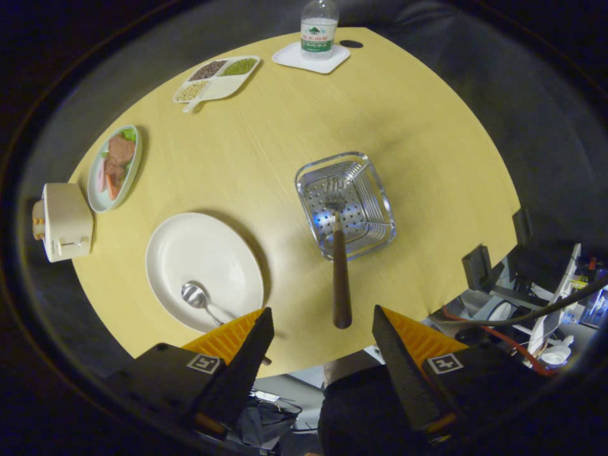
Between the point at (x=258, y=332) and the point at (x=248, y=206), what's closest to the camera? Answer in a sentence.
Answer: That would be the point at (x=258, y=332).
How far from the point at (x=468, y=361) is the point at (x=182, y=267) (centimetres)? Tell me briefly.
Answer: Around 38.0 cm.
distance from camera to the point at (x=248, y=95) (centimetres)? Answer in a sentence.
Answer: I'd say 31.2 cm.
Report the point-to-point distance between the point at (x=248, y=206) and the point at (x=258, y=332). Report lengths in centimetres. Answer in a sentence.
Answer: They're about 23.1 cm apart.
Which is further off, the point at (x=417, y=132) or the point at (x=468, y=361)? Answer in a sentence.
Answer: The point at (x=417, y=132) is further.
